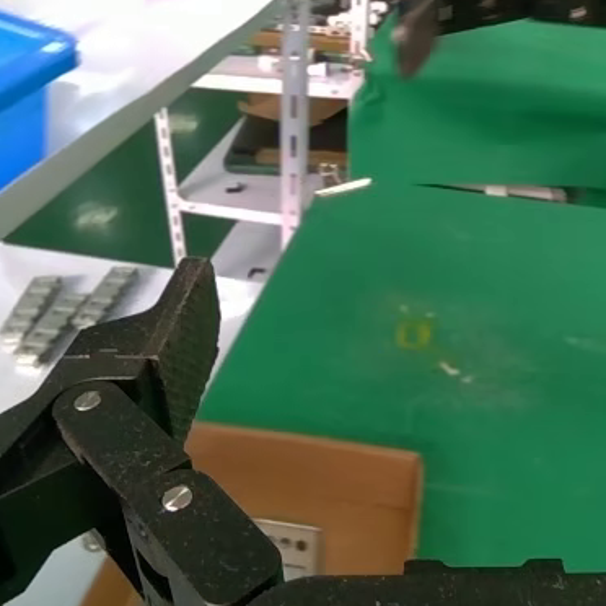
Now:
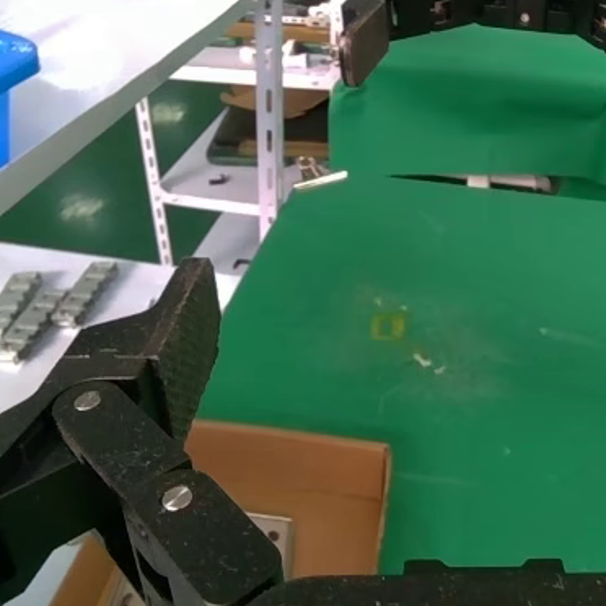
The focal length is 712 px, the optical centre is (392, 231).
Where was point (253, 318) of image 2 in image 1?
[277, 325]
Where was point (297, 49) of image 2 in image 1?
[317, 58]
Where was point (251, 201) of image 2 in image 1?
[269, 209]
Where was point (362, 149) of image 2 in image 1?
[383, 157]
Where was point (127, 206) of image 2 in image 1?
[144, 213]
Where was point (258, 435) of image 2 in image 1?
[286, 442]
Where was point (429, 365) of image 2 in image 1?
[456, 374]
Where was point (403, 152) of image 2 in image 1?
[422, 161]
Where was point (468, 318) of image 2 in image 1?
[495, 327]
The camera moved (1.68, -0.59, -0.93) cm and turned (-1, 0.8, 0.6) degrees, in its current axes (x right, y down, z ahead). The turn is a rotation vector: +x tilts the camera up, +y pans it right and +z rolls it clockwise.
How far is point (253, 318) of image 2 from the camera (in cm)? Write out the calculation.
Match in image 1: (277, 325)
Lens distortion: small
With the camera's turn undone = (277, 325) rotated by (1, -0.8, -0.6) degrees = (268, 314)
Parallax in x = 268 − 253 = 15 px
Pixels from centre = 268 − 392 = -124 px
Depth = (focal length × move right − pixels from centre × move ahead) / parallax = (712 × 1.68 − (-124) × (-0.93)) / 15 = (1196.16 − 115.32) / 15 = 1080.84 / 15 = 72.1 cm
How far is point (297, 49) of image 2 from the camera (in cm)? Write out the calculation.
Match in image 1: (317, 58)
Lens distortion: small
With the camera's turn undone = (317, 58) rotated by (1, -0.8, -0.6) degrees = (305, 45)
Parallax in x = 305 − 297 = 8 px, too small to triangulate
Estimated depth ≈ 174.0 cm
